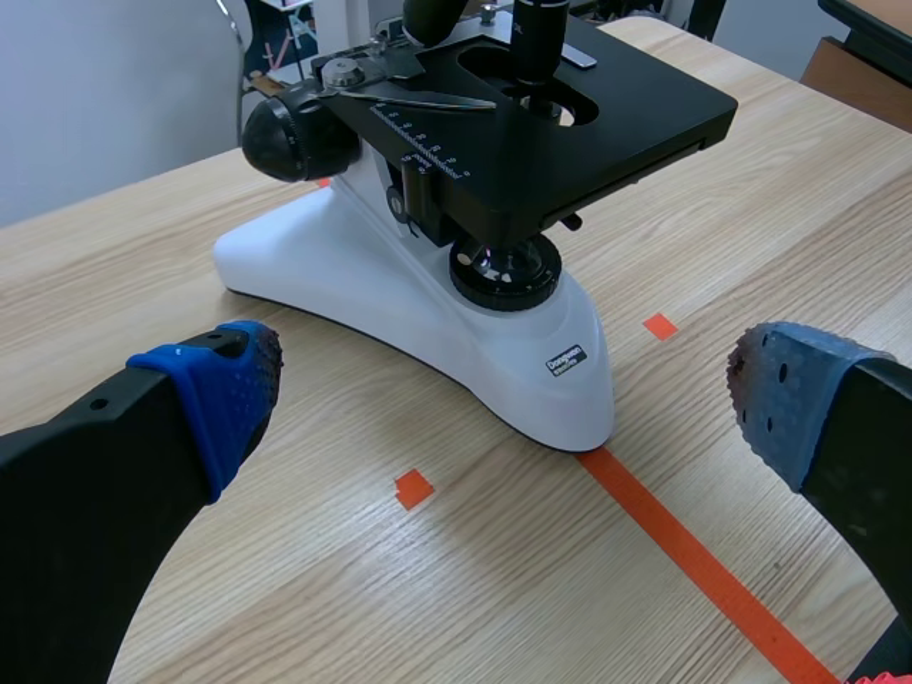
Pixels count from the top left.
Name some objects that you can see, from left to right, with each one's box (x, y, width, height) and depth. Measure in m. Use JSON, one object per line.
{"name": "white and black microscope", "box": [215, 0, 522, 452], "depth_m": 0.214}
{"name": "orange tape square", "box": [395, 469, 40, 41], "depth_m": 0.326}
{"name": "orange tape strip", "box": [580, 449, 259, 235], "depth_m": 0.284}
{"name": "orange tape square", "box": [644, 314, 34, 27], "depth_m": 0.407}

